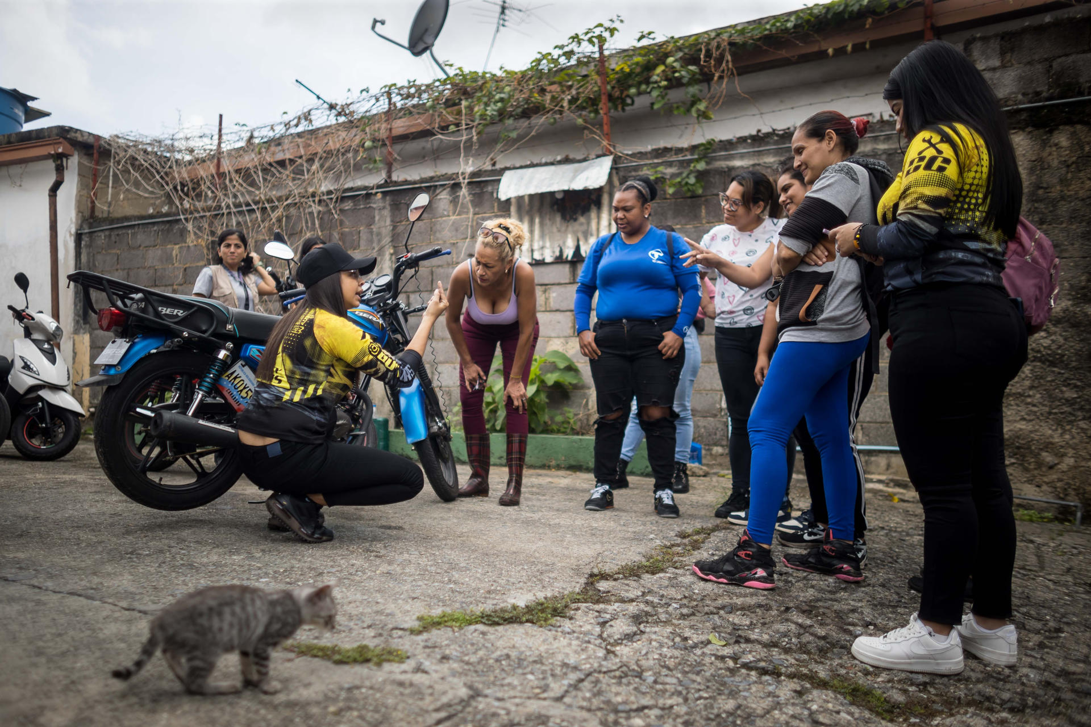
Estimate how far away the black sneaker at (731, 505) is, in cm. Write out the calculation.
Edge pixels: (747, 488), (721, 518)
Physical size across the view ≈ 20.8 cm
Size in pixels = √((747 − 721)² + (518 − 488)²) = 40 px
Focal length ≈ 730 px
Distance = focal length × physical size ÷ size in pixels = 730 × 20.8 ÷ 40 = 379.6 cm
